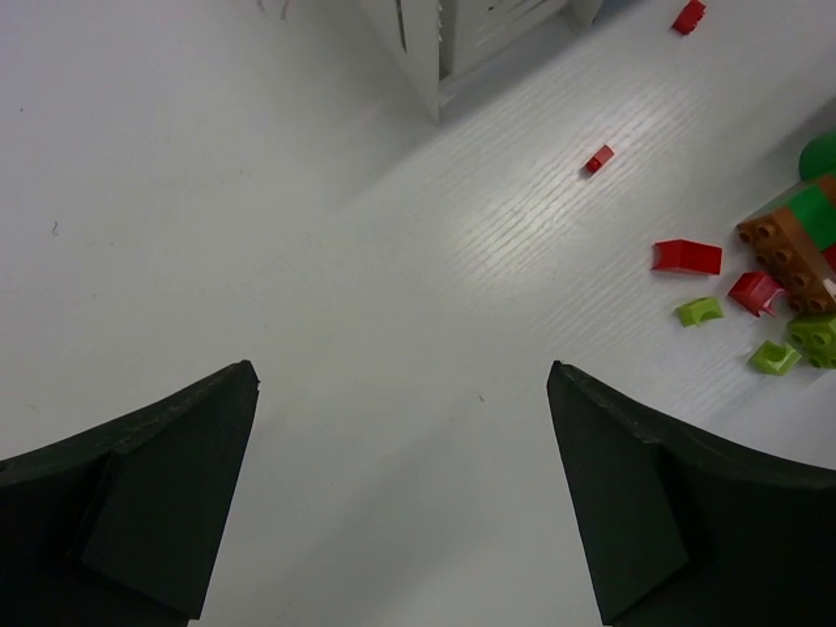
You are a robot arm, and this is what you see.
### Is the orange-brown brick located at (785, 248) farther from the gripper's fingertips than 100 mm, taking the shortest straight path?
1) No
2) Yes
2

### Which lateral direction in the image, right or left, should the green curved brick located at (703, 310) be shifted to align with the gripper?
1) right
2) left
2

### In the direction the gripper is pointing, would moving 80 mm leave the fingertips short of the green curved brick located at (703, 310)?
1) Yes
2) No
1

